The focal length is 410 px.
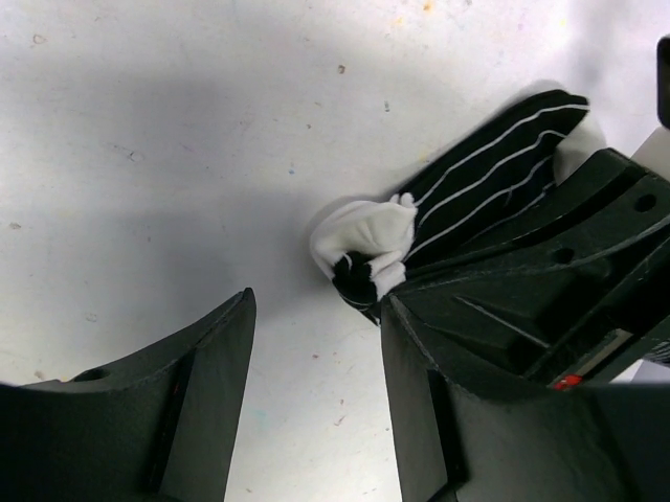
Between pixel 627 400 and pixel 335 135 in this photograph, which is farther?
pixel 335 135

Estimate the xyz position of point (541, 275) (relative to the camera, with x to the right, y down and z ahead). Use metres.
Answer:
(0.087, 0.009, 0.169)

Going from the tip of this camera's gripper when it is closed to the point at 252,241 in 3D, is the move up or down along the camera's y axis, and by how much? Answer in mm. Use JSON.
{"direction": "up", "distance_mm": 22}

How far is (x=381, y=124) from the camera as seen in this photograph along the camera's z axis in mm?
164

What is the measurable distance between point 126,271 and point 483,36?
170 mm

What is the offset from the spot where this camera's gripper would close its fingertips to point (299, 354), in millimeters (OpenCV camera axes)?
(-10, 29, 42)

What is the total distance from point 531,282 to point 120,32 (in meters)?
0.17

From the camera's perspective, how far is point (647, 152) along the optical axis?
0.18 meters

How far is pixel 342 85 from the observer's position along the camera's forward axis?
14.8cm

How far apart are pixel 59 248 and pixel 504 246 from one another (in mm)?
167

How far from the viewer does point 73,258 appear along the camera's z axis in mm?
123

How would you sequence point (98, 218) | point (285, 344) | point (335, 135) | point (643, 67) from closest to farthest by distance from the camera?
point (98, 218)
point (335, 135)
point (285, 344)
point (643, 67)

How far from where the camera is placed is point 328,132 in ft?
0.50

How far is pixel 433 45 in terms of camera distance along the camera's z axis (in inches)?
6.39

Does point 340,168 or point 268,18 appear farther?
point 340,168

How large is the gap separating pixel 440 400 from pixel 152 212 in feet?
0.34

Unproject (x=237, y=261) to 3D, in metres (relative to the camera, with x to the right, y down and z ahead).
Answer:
(-0.036, 0.003, 0.153)

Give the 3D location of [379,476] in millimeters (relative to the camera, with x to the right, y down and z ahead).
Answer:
(32, 154, 281)

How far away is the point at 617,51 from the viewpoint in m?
0.23

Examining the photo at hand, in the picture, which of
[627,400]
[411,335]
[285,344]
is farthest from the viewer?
[285,344]

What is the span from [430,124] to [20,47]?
143mm

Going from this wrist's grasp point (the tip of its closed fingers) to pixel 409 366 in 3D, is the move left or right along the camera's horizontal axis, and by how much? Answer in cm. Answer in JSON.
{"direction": "right", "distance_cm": 2.4}

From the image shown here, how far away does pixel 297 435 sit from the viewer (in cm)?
21.4

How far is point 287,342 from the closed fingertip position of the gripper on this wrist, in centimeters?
4.4

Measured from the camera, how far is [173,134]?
0.12 metres

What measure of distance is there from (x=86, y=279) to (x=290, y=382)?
104mm

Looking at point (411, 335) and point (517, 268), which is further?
point (517, 268)
